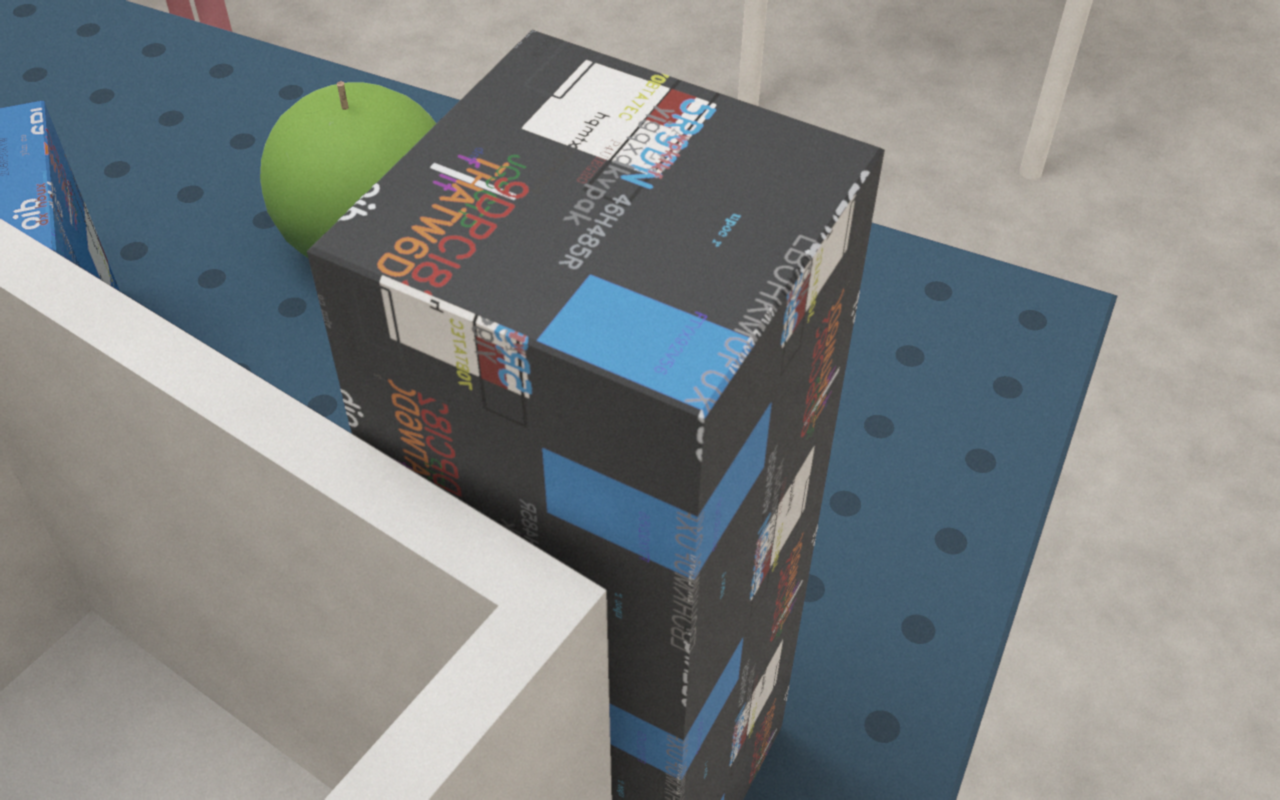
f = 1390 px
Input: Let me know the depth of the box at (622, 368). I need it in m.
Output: 0.205 meters
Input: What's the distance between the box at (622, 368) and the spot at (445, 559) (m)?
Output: 0.054 meters
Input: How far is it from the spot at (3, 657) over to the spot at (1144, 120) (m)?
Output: 1.749 meters
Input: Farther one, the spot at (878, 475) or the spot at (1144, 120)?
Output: The spot at (1144, 120)
